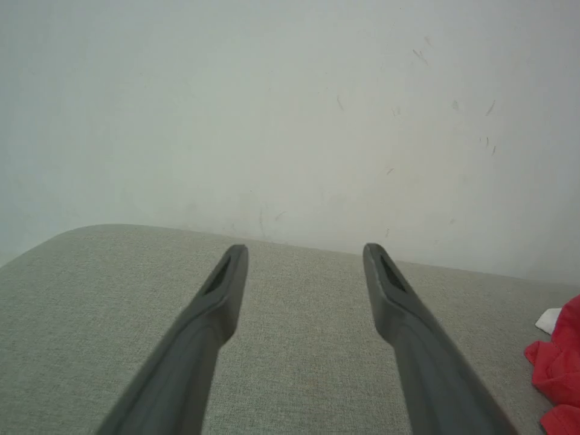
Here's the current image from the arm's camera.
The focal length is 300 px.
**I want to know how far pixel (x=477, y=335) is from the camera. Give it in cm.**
31.1 centimetres, roughly.

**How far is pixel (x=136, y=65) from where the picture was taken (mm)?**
Somewhere near 520 millimetres.

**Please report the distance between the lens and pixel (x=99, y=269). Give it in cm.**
Its depth is about 37.2 centimetres.

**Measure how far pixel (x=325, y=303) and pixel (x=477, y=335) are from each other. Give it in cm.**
Straight line: 17.0 centimetres.

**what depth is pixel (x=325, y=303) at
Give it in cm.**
Around 33.7 centimetres.

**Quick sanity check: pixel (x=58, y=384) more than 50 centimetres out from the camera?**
No

